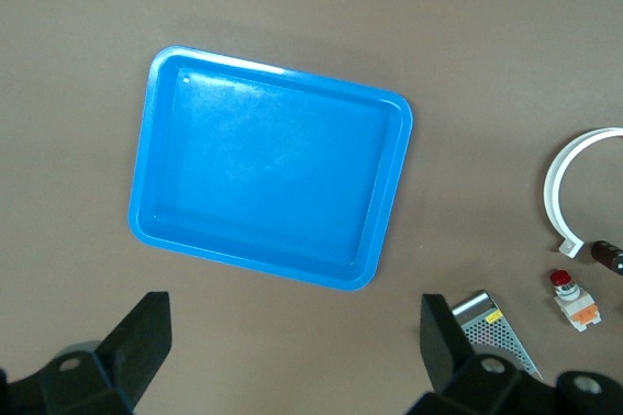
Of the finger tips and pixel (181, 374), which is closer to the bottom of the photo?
pixel (181, 374)
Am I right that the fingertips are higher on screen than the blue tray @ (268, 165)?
no
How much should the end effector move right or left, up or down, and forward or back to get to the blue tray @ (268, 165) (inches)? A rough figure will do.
2 to the left; 1 up; 16 forward
